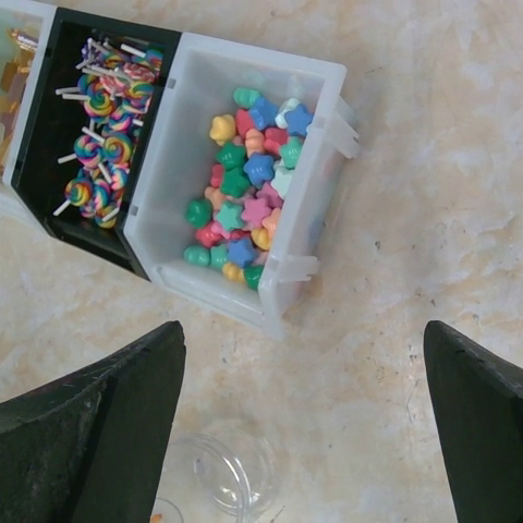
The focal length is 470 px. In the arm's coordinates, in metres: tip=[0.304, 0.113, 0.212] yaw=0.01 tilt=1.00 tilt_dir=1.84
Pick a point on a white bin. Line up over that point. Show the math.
White bin: at (218, 65)
Going straight down, the gripper lands at: (411, 315)
Error right in the image: about -0.118 m
Error up in the image: about 0.170 m
Image right, in the arm's axes = (cos(yaw), sin(yaw)) = (cos(0.01), sin(0.01)) = (1.000, 0.010)
Image up, in the arm's axes = (-sin(yaw), cos(yaw)) = (-0.010, 1.000)
Move = error right * image right + error up * image up = -0.118 * (1.000, 0.010) + 0.170 * (-0.010, 1.000) = (-0.120, 0.169) m
Target = tip + move = (0.304, 0.113) + (-0.120, 0.169) = (0.184, 0.282) m
Distance to move = sqrt((-0.120)^2 + 0.169^2) = 0.207 m
Lined up already (within 0.02 m)? 0.207 >= 0.02, so no
